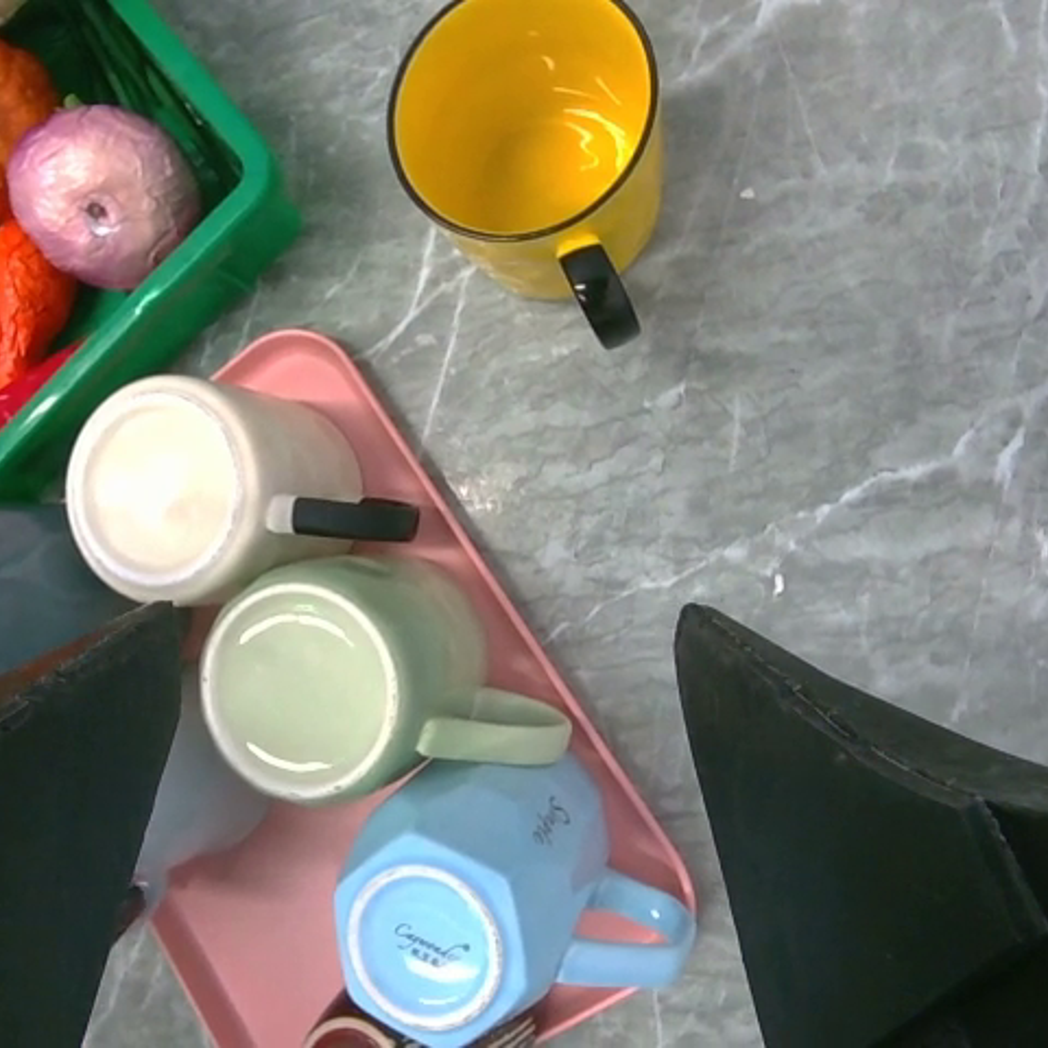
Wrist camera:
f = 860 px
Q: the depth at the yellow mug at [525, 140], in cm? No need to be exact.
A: Depth: 35 cm.
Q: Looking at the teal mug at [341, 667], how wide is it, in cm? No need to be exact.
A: About 7 cm across.
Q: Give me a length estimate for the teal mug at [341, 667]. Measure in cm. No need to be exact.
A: About 11 cm.
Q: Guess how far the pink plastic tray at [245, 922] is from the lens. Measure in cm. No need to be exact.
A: The pink plastic tray at [245, 922] sits about 38 cm away.
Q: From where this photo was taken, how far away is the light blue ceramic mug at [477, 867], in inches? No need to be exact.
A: 10 in, roughly.
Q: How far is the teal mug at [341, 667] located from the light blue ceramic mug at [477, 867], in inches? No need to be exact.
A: My estimate is 3 in.
